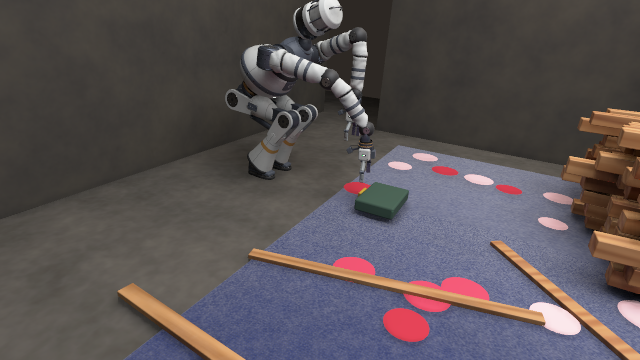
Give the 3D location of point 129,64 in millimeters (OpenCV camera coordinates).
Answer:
(-911, -553, 1801)

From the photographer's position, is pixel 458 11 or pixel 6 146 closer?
pixel 6 146

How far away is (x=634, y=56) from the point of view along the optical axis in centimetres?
228.7

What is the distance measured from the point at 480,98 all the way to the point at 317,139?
1230 mm

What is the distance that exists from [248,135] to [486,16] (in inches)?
73.03

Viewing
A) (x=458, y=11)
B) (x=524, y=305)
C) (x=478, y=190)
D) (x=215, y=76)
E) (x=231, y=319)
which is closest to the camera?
(x=231, y=319)

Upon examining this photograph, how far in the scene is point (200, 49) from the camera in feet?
7.117

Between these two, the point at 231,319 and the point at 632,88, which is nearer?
the point at 231,319

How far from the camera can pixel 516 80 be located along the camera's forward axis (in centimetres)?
261.4

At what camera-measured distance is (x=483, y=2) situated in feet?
8.412

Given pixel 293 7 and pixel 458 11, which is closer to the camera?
pixel 458 11

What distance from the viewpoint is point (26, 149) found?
1.496 metres

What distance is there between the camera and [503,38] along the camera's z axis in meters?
2.574

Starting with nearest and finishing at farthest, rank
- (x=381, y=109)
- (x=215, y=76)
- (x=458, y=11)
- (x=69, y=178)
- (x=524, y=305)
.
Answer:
(x=524, y=305), (x=69, y=178), (x=215, y=76), (x=458, y=11), (x=381, y=109)

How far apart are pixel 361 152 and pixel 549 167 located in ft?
5.413

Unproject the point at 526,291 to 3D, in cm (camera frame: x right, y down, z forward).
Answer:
(69.0, 37.2, 125.8)

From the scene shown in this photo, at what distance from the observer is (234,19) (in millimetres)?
2357

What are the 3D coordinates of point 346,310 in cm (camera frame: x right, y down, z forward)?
(7.8, 38.6, 111.3)

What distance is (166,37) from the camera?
1.949 m

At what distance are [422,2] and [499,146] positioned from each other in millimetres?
1197

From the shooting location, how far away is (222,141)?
2.525 metres

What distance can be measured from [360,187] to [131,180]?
116.6cm

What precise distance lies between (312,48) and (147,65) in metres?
0.833
